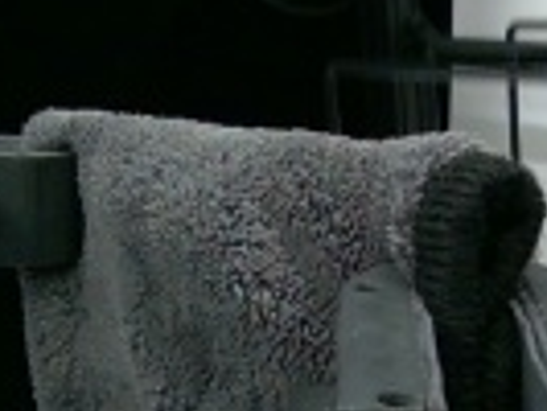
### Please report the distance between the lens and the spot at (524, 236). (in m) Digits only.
0.10

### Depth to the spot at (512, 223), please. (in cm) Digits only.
11

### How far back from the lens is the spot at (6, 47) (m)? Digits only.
1.36

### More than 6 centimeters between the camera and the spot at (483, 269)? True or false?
true

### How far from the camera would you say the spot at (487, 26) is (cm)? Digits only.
174

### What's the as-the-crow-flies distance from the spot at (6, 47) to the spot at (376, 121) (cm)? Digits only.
64

